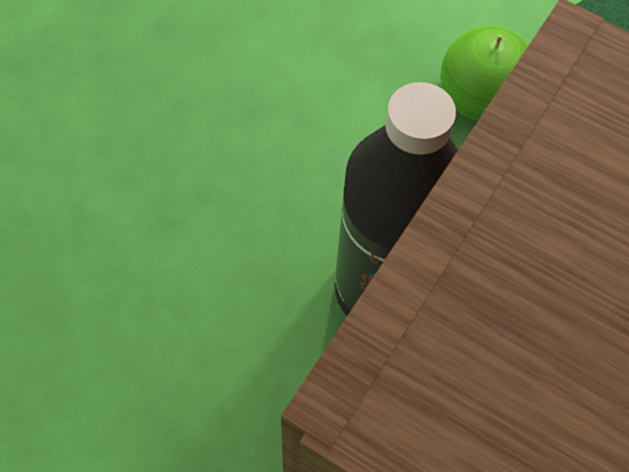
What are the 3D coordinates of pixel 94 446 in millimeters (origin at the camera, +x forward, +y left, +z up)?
(542, 126, -121)

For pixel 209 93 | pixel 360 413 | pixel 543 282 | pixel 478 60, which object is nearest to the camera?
pixel 360 413

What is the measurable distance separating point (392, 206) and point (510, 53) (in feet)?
0.673

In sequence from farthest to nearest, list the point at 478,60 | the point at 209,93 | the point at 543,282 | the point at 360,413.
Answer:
the point at 209,93 → the point at 478,60 → the point at 543,282 → the point at 360,413

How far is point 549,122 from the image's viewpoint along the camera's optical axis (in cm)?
33.5

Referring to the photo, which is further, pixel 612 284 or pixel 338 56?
pixel 338 56

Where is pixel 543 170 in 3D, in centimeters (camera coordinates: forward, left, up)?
(32.6, -7.9, 2.3)

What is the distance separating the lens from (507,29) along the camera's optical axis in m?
0.618

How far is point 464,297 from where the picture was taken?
0.304 metres

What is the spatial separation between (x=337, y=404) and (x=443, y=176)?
89 millimetres

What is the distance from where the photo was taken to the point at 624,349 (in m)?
0.297

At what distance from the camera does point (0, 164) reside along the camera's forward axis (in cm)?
62.5

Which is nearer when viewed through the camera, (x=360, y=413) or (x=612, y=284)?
(x=360, y=413)

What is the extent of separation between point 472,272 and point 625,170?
0.069 metres

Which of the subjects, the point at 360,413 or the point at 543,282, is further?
the point at 543,282

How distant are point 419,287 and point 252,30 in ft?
1.371

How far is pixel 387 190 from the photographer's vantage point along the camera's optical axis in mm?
446

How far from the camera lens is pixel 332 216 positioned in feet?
2.010

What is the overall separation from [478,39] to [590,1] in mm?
109

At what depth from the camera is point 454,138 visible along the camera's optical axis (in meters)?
0.642

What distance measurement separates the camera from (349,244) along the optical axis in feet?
1.649

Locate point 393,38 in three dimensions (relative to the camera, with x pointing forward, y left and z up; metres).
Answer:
(0.680, -0.057, 0.142)

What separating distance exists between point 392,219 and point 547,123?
131 mm
